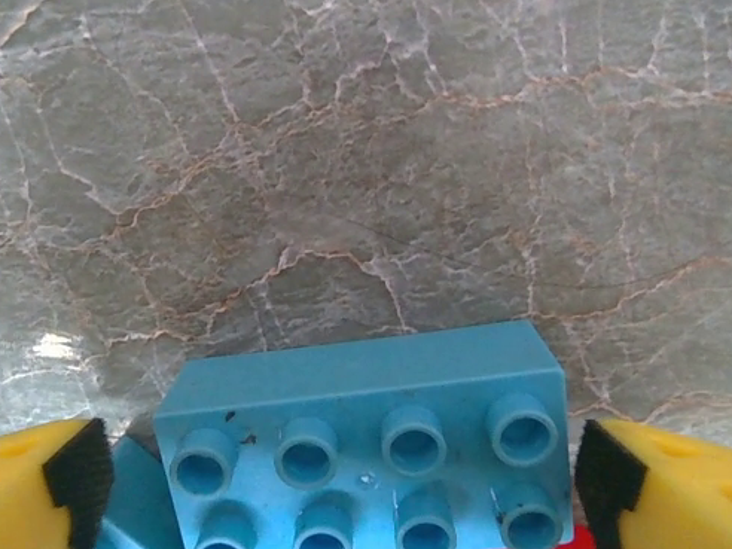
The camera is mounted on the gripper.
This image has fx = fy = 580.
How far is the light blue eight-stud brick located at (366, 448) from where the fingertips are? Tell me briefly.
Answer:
0.5 centimetres away.
